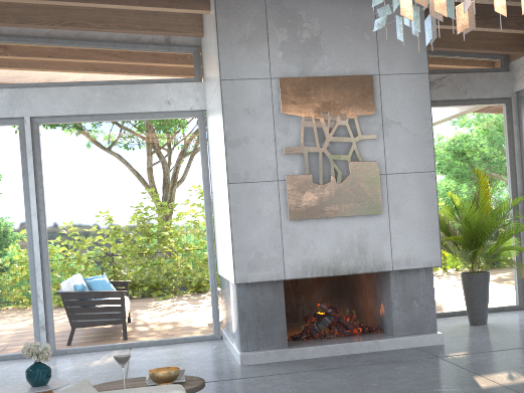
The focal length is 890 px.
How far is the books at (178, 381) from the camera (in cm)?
528.4
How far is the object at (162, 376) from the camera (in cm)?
504.7
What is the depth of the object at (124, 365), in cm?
488.9
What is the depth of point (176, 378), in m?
5.28
